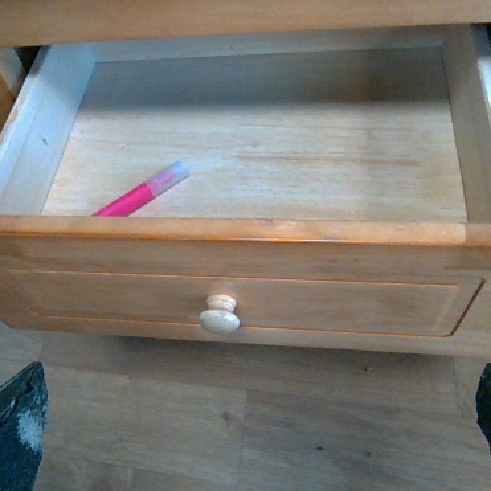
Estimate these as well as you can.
Prompt: Suppose a robot must pull the drawer located at x=350, y=205, not push it, so it lines up with the image centre. Which side of the drawer located at x=350, y=205 should the gripper hold, right or left?
Response: Left.

Prompt: Assuming x increases rightward, does the drawer located at x=350, y=205 have a smaller x-coordinate than the image's centre pixel?
Response: No.

